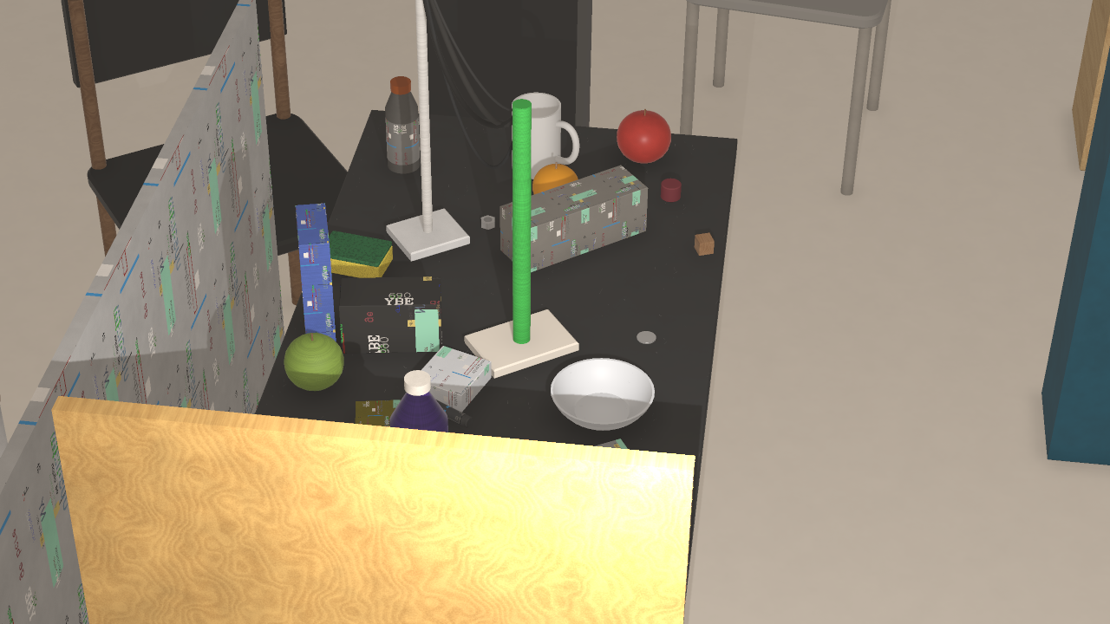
Q: Work out which of the coin @ (646, 337) and pixel (1061, 101) is closer to the camera.
A: the coin @ (646, 337)
Q: Could you estimate how far the box @ (457, 377) is from the camera?
A: Close to 2.64 metres.
Q: Could you estimate how far the bowl @ (602, 393) is from the camera?
A: It's roughly 2.65 metres from the lens.
